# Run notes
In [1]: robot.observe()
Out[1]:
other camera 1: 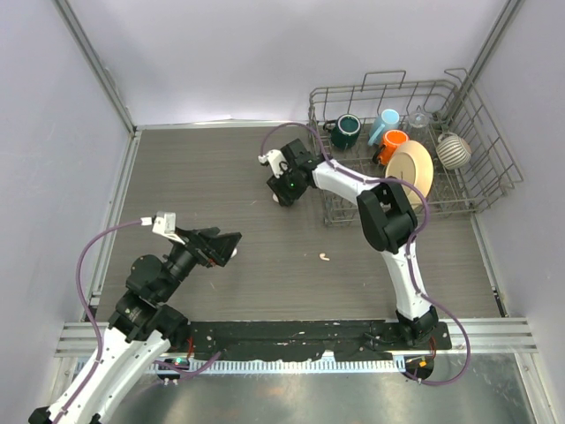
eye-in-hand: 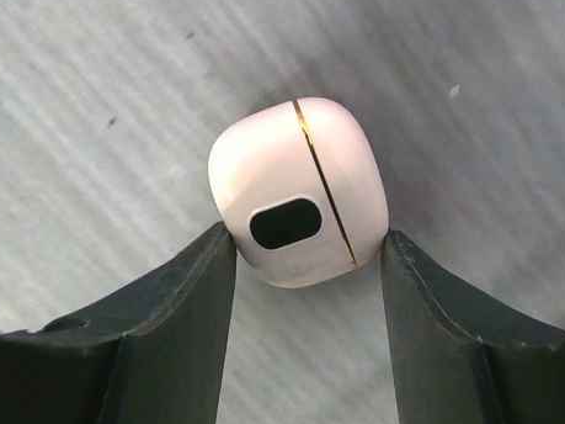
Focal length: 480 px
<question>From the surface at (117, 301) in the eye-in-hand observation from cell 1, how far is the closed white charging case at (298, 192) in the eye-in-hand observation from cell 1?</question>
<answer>53mm</answer>
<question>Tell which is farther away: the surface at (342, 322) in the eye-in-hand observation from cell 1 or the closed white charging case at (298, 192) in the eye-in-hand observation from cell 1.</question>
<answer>the surface at (342, 322) in the eye-in-hand observation from cell 1</answer>
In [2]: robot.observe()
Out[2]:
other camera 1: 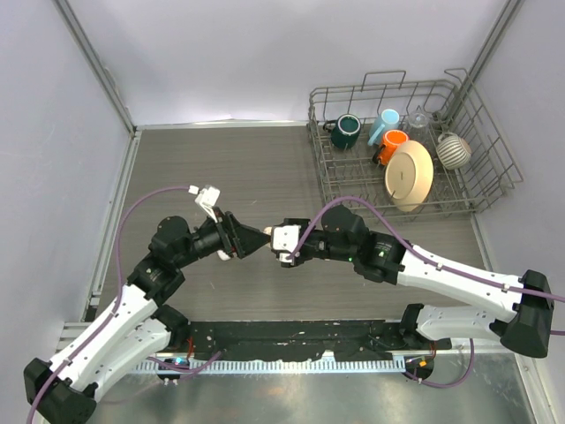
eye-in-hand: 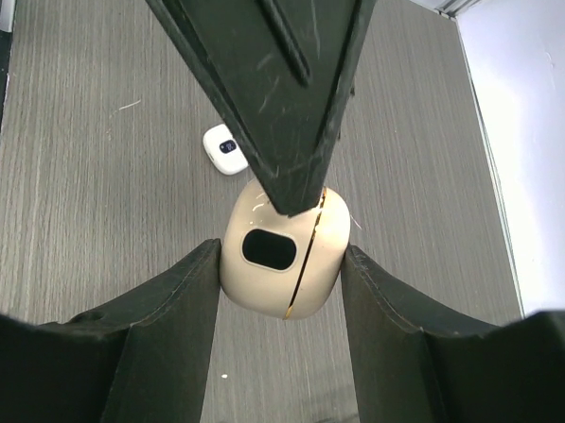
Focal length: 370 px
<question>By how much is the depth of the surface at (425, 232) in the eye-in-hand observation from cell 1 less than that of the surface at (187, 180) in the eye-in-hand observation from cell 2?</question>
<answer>224mm</answer>
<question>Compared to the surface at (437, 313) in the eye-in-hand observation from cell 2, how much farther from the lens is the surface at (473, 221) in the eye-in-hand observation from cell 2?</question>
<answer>514mm</answer>
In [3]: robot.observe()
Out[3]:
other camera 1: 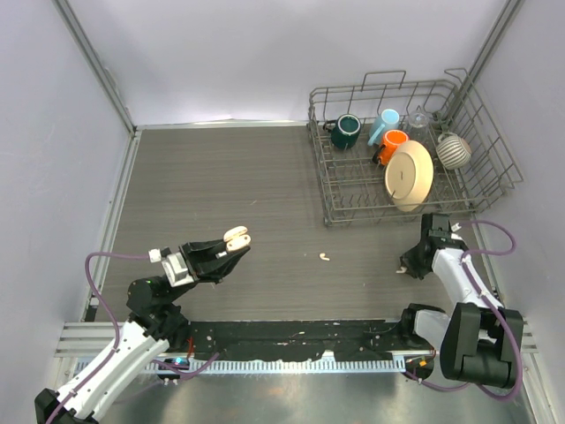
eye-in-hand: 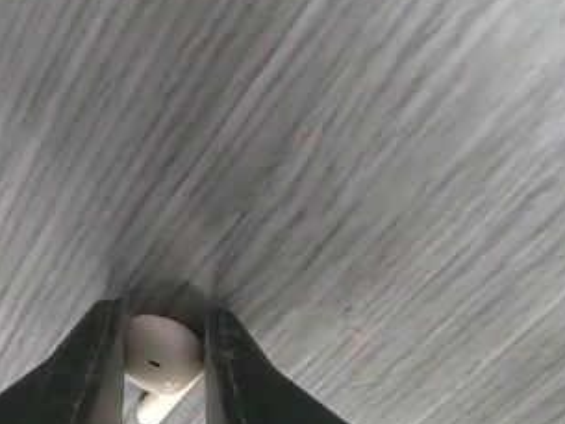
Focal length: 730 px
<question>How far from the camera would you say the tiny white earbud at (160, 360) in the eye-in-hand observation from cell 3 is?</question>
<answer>145mm</answer>
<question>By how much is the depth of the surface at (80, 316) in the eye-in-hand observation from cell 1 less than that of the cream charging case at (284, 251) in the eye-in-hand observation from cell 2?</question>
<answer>47mm</answer>
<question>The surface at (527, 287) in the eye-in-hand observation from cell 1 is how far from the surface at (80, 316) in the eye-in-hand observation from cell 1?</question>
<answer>136mm</answer>
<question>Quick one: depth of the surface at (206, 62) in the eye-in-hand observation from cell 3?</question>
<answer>123mm</answer>
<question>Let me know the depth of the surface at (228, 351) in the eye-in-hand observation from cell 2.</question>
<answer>354mm</answer>
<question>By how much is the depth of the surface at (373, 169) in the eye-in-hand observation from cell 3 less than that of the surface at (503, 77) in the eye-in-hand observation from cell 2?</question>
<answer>552mm</answer>
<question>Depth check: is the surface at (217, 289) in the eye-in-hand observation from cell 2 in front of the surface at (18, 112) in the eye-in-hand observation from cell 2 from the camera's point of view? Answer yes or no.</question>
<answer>yes</answer>
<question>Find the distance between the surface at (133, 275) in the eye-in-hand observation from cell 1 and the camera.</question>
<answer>169mm</answer>
